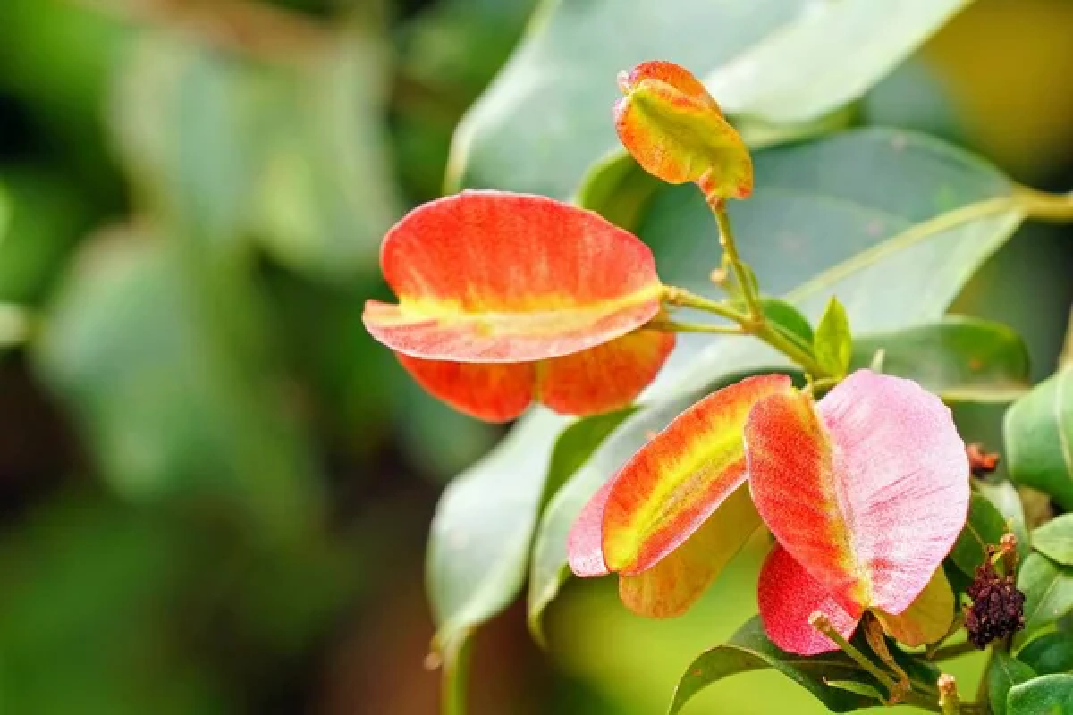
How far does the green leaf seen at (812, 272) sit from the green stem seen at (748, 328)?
Approximately 0.051 m
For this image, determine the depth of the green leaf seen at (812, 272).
Approximately 0.226 m
